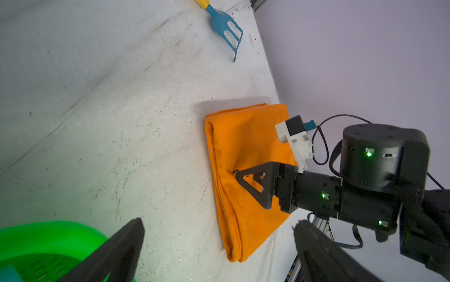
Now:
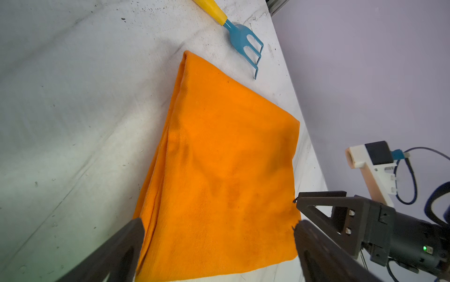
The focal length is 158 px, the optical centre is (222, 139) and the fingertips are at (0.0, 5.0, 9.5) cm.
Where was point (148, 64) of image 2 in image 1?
[134, 32]
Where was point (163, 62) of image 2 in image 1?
[148, 32]
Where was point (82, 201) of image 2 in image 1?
[70, 136]
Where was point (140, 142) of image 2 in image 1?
[123, 96]
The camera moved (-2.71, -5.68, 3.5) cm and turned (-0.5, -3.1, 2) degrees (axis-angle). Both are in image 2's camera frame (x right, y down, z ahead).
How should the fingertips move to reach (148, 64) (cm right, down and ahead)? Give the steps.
Same point in image 1: (134, 32)
Lens distortion: small, but non-square pixels can throw off triangulation
Depth by eye ≈ 21.0 cm
Right of the camera ≈ -10.0 cm
Down from the camera ≈ -9.3 cm
From the fingertips = (right, down, depth) - fingertips = (-10.0, -9.3, 21.0) - (0.0, 5.0, 9.5) = (-10.0, -14.3, 11.5) cm
Would the fingertips close on that exact spot? no
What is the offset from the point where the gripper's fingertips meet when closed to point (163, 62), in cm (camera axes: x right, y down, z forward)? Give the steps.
Same point in image 1: (148, 32)
Lens distortion: small, but non-square pixels can throw off triangulation
Depth by eye ≈ 22.3 cm
Right of the camera ≈ -8.4 cm
Down from the camera ≈ -10.2 cm
From the fingertips = (right, down, depth) - fingertips = (-8.4, -10.2, 22.3) - (0.0, 5.0, 9.5) = (-8.4, -15.2, 12.8) cm
Would the fingertips close on that exact spot? no
